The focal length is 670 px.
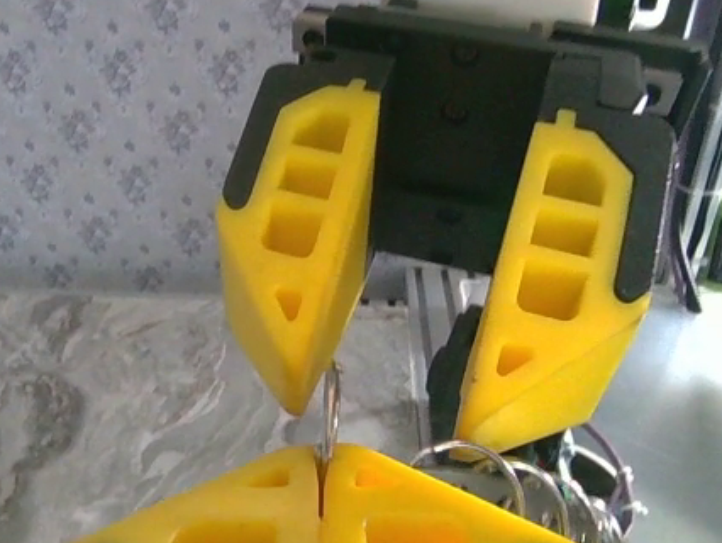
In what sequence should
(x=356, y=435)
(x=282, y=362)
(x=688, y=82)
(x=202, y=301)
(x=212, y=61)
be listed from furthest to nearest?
(x=202, y=301), (x=212, y=61), (x=356, y=435), (x=688, y=82), (x=282, y=362)

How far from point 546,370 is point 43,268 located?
0.808m

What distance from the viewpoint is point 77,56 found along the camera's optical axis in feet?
2.174

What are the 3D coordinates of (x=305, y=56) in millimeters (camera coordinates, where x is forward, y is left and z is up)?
(158, 13, 52)

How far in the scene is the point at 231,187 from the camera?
0.128m

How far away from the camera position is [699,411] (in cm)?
59.5

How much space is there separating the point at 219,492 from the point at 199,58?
2.147 feet

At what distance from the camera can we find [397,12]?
0.156 m

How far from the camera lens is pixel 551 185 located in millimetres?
133

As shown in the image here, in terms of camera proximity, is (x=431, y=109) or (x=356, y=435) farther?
(x=356, y=435)

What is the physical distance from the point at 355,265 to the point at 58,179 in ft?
2.274

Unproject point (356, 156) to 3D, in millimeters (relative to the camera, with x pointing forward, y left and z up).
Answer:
(130, 1, 23)

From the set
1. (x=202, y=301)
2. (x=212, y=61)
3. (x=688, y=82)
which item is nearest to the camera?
(x=688, y=82)

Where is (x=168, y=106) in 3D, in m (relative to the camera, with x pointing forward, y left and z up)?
(0.691, 0.206, 0.177)

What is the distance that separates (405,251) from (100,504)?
0.404 m

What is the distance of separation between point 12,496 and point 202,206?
370 mm

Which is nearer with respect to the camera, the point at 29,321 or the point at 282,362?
the point at 282,362

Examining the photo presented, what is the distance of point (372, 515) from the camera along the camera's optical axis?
0.237 ft

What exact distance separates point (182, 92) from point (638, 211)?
0.634m

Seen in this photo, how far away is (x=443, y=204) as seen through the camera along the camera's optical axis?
0.570ft

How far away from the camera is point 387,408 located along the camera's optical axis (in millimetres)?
587

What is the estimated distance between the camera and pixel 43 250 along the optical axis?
2.569 feet

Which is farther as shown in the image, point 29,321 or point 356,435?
point 29,321
